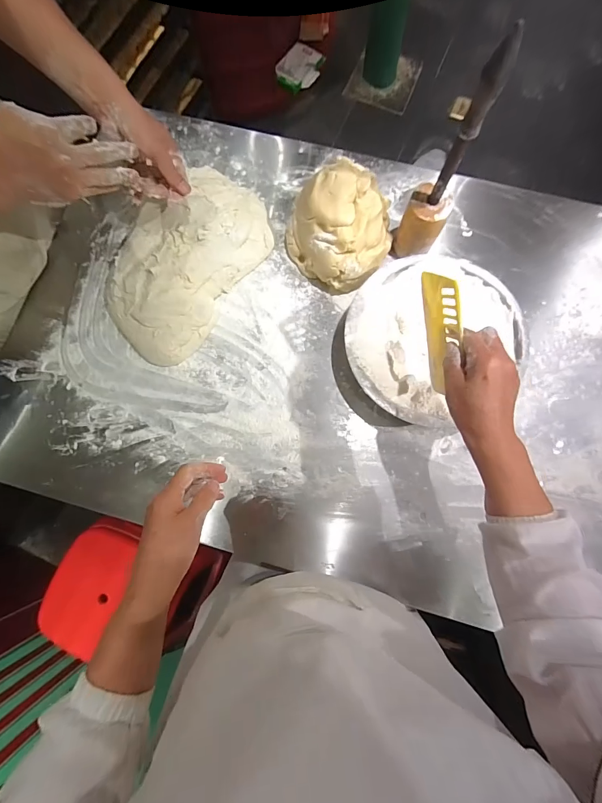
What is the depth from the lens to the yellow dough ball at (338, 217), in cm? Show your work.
Opposite edges: (338, 157), (338, 293)
True size across the line of sight ≈ 23.6 cm
Apparent size = 293 − 157 = 136 px
Focal length ≈ 350 px
Depth = focal length × true size ÷ apparent size = 350 × 23.6 ÷ 136 = 60.7 cm
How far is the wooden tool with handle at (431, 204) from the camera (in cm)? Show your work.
Opposite edges: (518, 20), (406, 256)
True size across the line of sight ≈ 37.5 cm
Apparent size = √((518 − 406)² + (256 − 20)²) = 261 px
Depth = focal length × true size ÷ apparent size = 350 × 37.5 ÷ 261 = 50.3 cm
